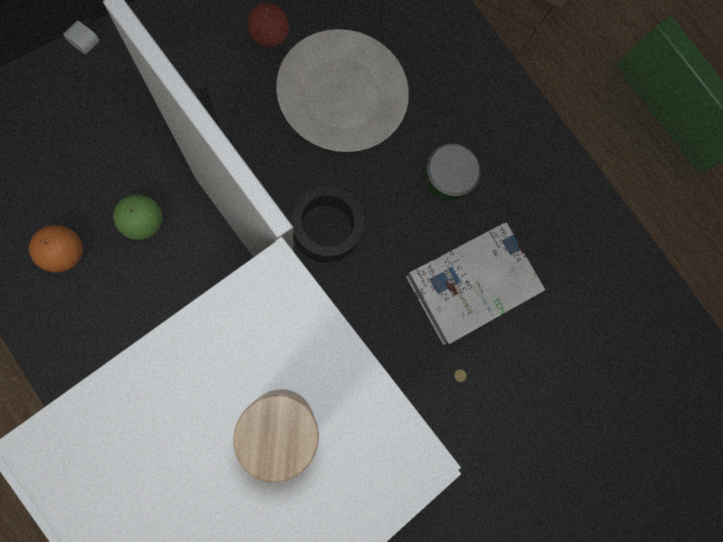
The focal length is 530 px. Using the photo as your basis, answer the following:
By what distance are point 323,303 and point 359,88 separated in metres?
0.562

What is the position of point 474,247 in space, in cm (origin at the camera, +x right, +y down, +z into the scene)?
(16.9, -3.5, 79.6)

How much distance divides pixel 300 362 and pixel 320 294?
50mm

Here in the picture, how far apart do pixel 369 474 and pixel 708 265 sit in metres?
1.668

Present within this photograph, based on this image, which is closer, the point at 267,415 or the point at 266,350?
the point at 267,415

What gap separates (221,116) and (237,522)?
63.0 cm

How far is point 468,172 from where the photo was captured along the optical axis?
811 millimetres

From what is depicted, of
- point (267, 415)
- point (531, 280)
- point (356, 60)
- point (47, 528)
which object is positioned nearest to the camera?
point (267, 415)

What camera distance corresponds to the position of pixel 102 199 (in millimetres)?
771

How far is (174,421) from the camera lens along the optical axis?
0.358m

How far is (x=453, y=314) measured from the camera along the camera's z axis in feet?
2.537

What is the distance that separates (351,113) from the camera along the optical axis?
2.751ft

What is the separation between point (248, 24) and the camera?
804 mm

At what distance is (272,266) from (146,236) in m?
0.424

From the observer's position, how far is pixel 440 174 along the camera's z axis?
805 millimetres

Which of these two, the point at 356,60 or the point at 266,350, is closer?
the point at 266,350

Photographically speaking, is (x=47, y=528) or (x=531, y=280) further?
(x=531, y=280)

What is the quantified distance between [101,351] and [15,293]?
14.4 centimetres

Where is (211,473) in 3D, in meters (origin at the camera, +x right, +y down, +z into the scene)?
(-0.101, 0.136, 0.355)

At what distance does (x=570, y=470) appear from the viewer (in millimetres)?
783

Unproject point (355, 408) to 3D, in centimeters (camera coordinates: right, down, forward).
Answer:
(-0.4, 9.7, 37.4)

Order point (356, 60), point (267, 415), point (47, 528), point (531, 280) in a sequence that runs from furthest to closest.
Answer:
point (356, 60)
point (531, 280)
point (47, 528)
point (267, 415)

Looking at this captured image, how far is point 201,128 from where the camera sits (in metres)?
0.398
